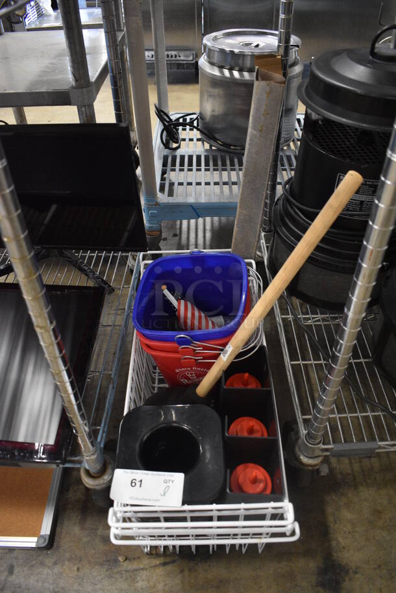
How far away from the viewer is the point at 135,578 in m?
0.80

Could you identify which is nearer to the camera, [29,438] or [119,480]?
[119,480]

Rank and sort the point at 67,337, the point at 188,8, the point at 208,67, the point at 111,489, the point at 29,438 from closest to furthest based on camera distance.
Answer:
the point at 111,489
the point at 29,438
the point at 67,337
the point at 208,67
the point at 188,8

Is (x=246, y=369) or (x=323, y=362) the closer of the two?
(x=246, y=369)

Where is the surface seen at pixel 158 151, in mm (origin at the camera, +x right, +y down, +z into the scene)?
(-147, -541, 1576)

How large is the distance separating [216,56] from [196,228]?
0.59 meters

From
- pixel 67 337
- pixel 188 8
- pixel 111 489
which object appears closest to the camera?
pixel 111 489

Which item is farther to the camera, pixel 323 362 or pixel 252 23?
pixel 252 23

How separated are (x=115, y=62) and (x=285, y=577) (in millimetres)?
1202

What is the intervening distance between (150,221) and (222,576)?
99 centimetres

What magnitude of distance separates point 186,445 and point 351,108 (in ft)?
2.26

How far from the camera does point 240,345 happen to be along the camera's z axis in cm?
76

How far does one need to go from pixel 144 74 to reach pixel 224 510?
106 centimetres

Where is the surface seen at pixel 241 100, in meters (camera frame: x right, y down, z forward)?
(0.15, -0.65, 1.40)

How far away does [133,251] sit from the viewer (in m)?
1.05

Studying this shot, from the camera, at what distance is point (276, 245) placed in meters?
1.10

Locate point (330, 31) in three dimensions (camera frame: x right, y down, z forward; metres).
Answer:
(0.82, -1.64, 2.61)

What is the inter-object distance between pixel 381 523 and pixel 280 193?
40.5 inches

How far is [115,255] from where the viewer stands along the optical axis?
144 cm

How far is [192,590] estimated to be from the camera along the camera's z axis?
0.78 meters

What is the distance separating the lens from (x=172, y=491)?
2.11ft

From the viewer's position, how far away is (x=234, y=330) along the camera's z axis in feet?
2.70

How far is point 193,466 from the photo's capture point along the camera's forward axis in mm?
717
